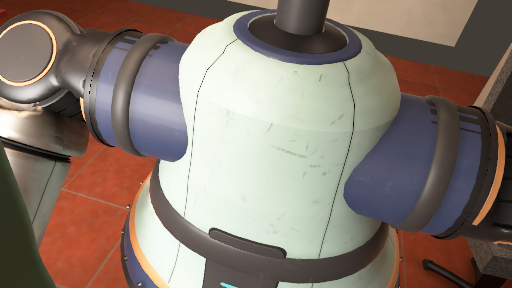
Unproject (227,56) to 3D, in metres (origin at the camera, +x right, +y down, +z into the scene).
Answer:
(-0.020, -0.062, 0.242)

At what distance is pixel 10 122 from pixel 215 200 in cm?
18.9

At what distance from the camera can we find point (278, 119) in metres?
0.23

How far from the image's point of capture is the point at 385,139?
0.25 meters

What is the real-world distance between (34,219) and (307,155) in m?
0.26

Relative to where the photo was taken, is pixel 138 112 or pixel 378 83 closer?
pixel 378 83

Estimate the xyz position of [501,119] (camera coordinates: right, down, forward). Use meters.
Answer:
(0.926, -0.092, 1.282)

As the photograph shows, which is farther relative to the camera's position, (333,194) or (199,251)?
(199,251)

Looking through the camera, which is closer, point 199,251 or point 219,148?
point 219,148

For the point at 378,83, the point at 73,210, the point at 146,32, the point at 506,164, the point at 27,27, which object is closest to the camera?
the point at 378,83

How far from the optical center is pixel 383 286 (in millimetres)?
388

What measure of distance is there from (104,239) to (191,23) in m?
2.77

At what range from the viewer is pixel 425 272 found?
166.4 centimetres

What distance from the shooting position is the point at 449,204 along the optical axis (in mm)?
248

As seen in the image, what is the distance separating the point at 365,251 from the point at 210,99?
20.6cm

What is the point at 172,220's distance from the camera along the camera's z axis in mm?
331

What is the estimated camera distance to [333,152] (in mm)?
239

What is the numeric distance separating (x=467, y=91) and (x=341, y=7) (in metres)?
1.77

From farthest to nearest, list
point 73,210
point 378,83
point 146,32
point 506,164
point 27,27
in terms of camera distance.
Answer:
point 146,32 > point 73,210 > point 27,27 > point 506,164 > point 378,83

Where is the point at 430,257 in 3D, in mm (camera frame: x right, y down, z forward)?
(891, 579, 1734)

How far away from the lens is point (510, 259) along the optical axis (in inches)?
42.37

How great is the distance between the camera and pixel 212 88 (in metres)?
0.24

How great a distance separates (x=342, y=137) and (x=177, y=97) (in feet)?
0.43
